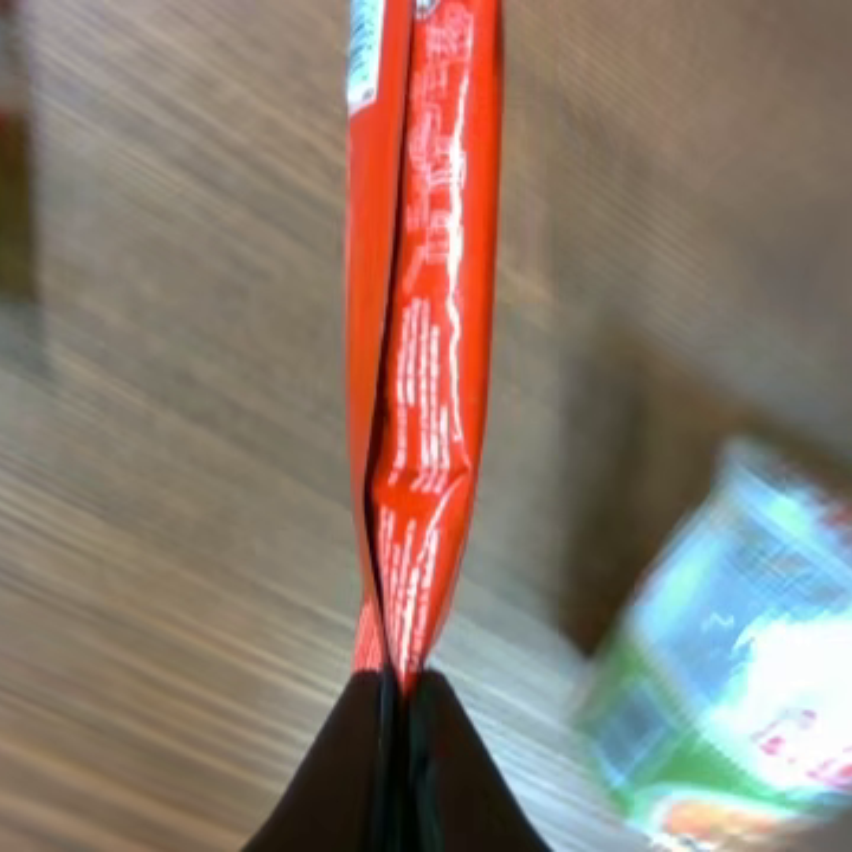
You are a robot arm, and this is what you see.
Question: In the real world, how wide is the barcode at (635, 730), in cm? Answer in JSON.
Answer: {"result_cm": 1.7}

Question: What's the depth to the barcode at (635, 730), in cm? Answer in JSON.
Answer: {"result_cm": 22.0}

